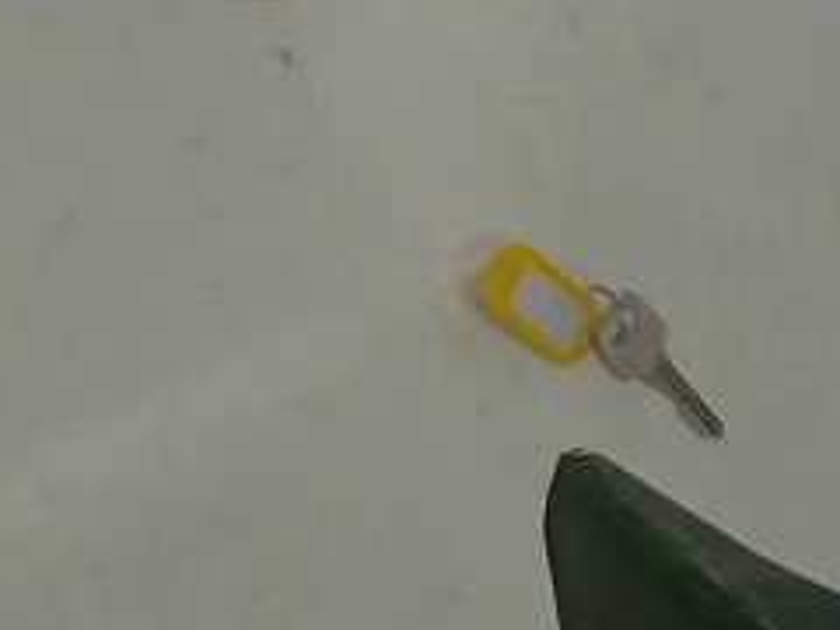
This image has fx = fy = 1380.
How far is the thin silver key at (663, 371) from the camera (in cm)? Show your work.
Physical span ≈ 5.0 cm
Endpoints: (606, 313), (722, 430)
Span in pixels = sqrt((722 - 606)^2 + (430 - 313)^2) = 165 px
Depth = focal length * physical span / span in pixels = 1380 * 5.0 / 165 = 41.8 cm
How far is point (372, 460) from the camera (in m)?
0.381
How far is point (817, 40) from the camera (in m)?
0.442
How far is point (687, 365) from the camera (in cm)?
41.3
